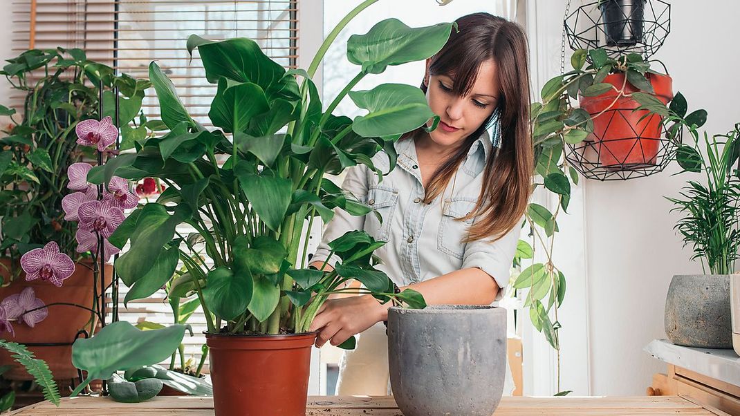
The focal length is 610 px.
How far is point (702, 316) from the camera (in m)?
1.141
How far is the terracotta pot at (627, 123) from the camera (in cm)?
153.4
